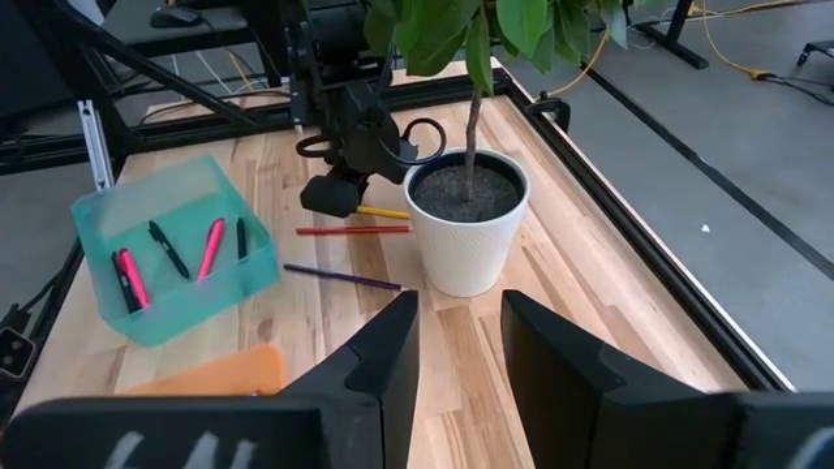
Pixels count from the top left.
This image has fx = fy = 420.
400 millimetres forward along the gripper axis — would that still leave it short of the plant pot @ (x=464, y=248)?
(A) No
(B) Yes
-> (A) No
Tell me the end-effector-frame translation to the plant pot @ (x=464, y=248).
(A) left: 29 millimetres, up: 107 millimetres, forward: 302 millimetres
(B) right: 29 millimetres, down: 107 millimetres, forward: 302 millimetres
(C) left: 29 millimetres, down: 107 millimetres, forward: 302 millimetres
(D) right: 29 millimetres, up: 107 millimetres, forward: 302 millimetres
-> (B) right: 29 millimetres, down: 107 millimetres, forward: 302 millimetres
